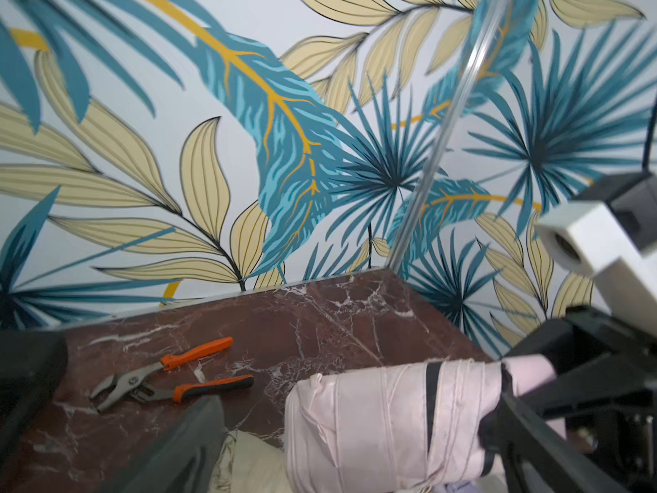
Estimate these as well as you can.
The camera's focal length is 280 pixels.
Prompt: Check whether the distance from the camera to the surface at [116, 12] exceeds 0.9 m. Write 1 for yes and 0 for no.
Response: 0

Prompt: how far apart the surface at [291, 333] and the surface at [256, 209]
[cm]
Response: 25.7 cm.

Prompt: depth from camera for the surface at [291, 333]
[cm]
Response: 60.3 cm.

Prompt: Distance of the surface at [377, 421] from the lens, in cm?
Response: 15.1 cm.

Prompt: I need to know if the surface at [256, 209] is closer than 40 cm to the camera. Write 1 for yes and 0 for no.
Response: 0

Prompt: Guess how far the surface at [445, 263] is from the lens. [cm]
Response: 86.4 cm.

